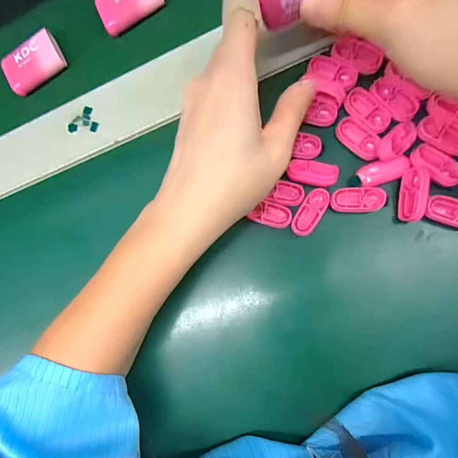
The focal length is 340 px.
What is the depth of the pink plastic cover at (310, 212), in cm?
23.3
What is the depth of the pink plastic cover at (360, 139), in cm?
22.5
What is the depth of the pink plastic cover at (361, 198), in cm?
22.7
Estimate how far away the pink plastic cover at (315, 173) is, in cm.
23.0
